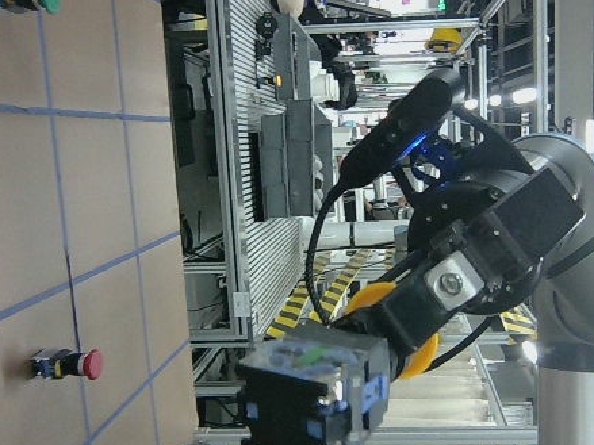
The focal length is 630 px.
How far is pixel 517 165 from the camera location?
1.135 feet

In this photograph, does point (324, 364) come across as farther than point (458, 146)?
No

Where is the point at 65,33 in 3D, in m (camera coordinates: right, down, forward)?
(-0.322, -0.265, 0.923)

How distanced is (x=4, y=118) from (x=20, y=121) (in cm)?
3.2

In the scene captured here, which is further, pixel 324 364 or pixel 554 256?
pixel 554 256

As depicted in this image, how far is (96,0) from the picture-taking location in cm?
102.2

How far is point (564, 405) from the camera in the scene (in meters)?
0.512

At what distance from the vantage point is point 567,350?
501mm

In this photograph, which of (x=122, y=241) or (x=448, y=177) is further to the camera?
(x=122, y=241)

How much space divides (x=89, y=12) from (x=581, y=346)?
2.801 ft

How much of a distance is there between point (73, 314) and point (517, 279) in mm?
765

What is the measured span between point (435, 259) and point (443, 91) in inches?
4.38

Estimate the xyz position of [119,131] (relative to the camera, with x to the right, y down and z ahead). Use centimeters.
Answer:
(-29.5, -15.2, 109.6)

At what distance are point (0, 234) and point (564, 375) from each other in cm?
62.7

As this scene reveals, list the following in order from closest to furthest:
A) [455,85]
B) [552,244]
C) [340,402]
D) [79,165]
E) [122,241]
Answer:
[340,402] → [552,244] → [455,85] → [79,165] → [122,241]

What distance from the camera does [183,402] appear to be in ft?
4.495

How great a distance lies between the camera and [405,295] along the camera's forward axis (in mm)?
275

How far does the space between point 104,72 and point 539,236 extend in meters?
0.893

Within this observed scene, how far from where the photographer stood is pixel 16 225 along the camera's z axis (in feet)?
2.611

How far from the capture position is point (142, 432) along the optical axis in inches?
45.34

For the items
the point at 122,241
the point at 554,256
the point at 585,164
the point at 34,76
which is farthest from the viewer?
the point at 122,241

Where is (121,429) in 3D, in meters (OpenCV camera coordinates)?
(-0.285, 0.338, 1.064)

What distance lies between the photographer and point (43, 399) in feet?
2.769
